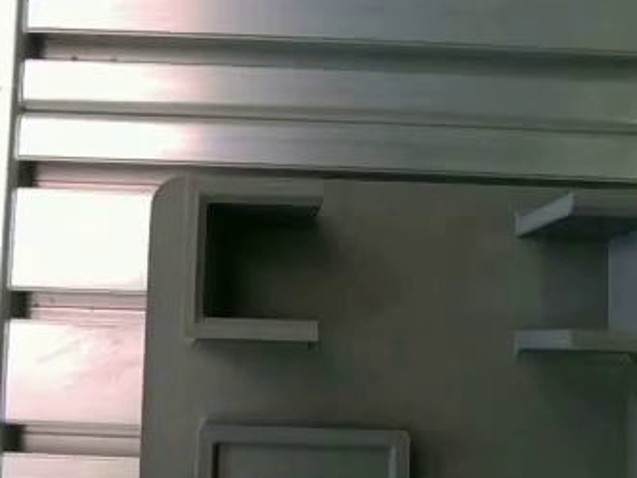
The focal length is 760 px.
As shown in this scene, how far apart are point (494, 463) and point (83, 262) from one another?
0.443ft

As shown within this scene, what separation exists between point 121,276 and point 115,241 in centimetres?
1.1

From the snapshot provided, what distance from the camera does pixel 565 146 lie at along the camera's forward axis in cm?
24.0

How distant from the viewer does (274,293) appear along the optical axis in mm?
222

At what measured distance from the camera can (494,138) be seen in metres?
0.239

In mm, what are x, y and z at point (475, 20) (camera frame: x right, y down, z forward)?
(48, -67, 243)

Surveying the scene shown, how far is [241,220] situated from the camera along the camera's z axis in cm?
21.2

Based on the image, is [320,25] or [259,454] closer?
[259,454]

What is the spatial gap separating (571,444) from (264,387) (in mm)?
90

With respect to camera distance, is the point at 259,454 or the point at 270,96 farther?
the point at 270,96

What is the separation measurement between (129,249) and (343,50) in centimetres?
9.0

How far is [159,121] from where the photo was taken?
0.761 ft

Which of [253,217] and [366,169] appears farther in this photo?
[366,169]

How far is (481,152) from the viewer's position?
23.8cm

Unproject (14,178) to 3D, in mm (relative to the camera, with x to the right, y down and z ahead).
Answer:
(-93, -19, 228)

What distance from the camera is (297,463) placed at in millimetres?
205

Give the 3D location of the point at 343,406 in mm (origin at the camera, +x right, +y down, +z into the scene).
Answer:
(7, 48, 219)

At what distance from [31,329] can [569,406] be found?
0.526 ft

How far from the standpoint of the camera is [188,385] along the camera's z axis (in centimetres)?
21.6

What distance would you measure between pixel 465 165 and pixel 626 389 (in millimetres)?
81

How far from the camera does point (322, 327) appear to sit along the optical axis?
0.727ft
